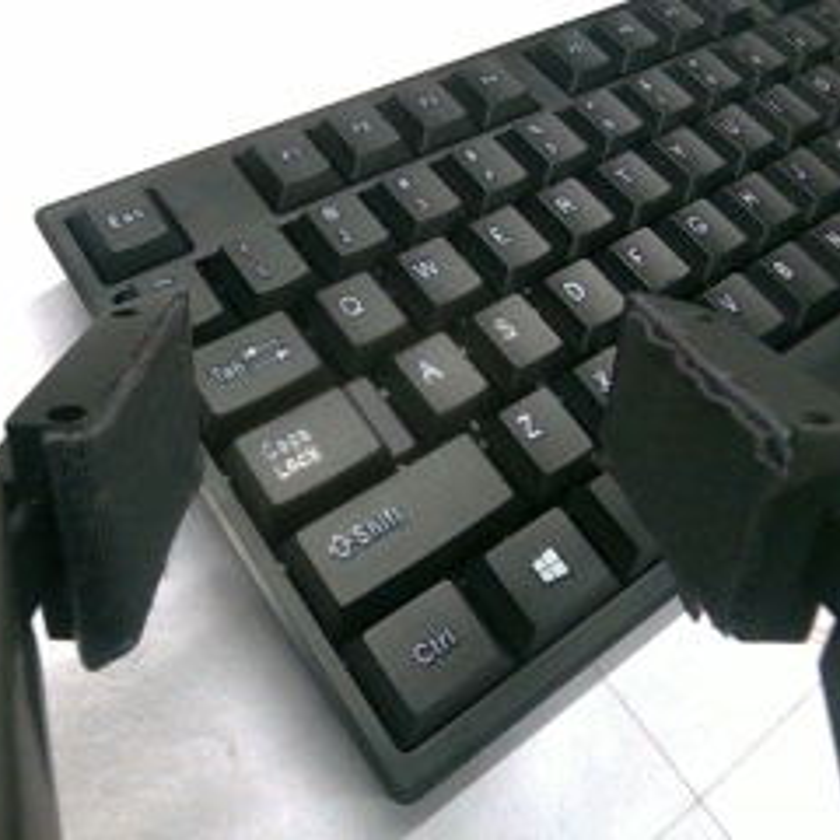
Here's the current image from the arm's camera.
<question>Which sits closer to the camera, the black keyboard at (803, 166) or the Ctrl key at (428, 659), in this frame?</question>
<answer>The Ctrl key.</answer>
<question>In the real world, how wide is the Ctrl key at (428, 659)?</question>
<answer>20 mm.</answer>
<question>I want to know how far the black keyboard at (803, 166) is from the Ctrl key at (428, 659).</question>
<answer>152 mm.</answer>
